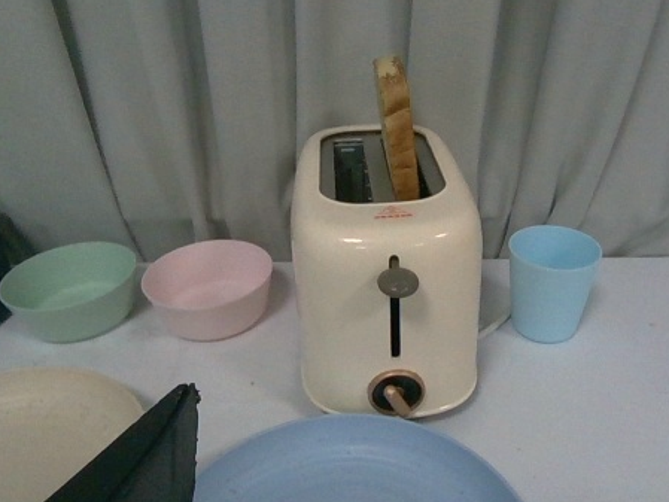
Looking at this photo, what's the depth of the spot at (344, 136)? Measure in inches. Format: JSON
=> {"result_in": 20.8}
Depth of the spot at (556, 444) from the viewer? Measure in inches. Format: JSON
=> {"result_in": 16.5}
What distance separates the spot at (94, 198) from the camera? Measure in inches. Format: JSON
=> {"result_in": 23.9}
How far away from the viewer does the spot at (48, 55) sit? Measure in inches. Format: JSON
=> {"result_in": 20.5}
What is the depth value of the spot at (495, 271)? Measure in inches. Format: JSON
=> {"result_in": 24.4}
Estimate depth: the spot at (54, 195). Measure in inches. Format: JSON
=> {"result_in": 23.7}
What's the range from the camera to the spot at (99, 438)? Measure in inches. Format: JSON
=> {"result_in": 17.4}
